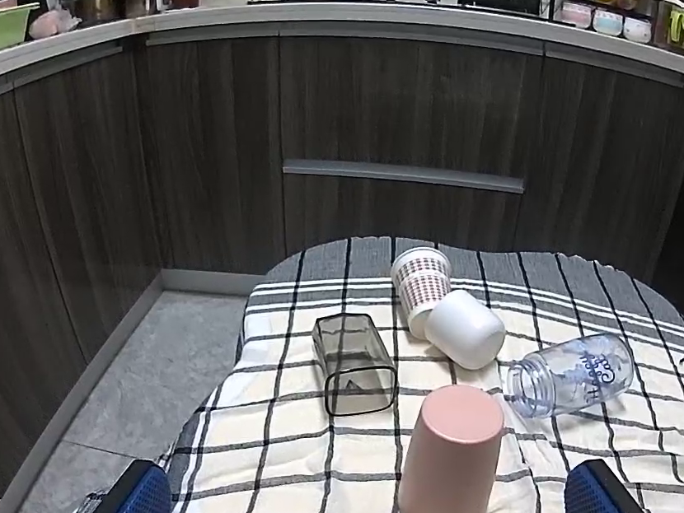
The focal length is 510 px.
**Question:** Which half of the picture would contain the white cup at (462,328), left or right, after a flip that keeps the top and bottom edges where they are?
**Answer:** Left

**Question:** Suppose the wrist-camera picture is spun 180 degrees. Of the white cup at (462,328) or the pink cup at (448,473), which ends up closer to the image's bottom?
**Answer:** The white cup

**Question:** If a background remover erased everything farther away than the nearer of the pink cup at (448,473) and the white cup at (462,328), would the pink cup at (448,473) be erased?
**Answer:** No

